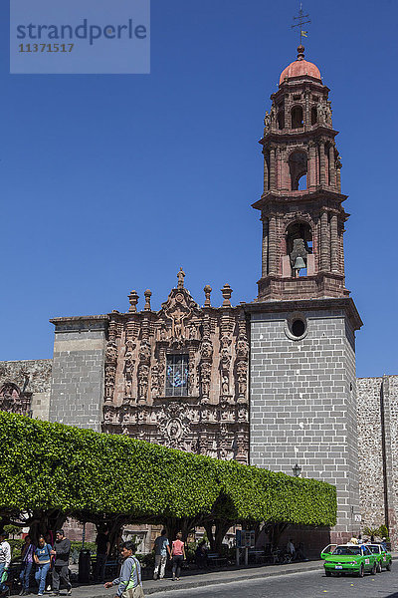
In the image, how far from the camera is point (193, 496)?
23281mm

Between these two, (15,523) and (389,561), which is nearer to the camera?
(15,523)

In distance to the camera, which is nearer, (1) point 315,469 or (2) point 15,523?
(2) point 15,523

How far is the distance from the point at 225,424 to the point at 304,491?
19.8 feet

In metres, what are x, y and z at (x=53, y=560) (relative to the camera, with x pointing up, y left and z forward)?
(-6.71, 3.74, 18.02)

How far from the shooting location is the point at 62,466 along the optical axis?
61.0ft

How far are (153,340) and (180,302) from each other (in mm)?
2398

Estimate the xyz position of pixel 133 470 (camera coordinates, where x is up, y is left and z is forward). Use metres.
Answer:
(-5.18, 1.97, 21.19)

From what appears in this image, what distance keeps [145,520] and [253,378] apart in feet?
36.7

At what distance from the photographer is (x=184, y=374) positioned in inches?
1388

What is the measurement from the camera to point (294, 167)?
38.4 m

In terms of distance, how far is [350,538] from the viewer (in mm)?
31172

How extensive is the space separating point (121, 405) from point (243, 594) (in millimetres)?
18125

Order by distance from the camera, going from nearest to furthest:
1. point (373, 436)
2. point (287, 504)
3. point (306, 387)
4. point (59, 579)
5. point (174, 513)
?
point (59, 579)
point (174, 513)
point (287, 504)
point (306, 387)
point (373, 436)

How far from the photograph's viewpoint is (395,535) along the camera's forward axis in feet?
141

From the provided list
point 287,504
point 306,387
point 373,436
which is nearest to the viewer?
point 287,504

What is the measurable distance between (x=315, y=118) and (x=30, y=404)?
21913mm

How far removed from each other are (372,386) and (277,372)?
1453cm

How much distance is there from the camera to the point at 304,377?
3328 cm

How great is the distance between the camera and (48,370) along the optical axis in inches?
1523

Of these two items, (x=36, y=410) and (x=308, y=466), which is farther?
(x=36, y=410)

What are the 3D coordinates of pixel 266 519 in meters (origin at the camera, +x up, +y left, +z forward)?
(-8.28, -2.52, 26.38)

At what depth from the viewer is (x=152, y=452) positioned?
2239cm
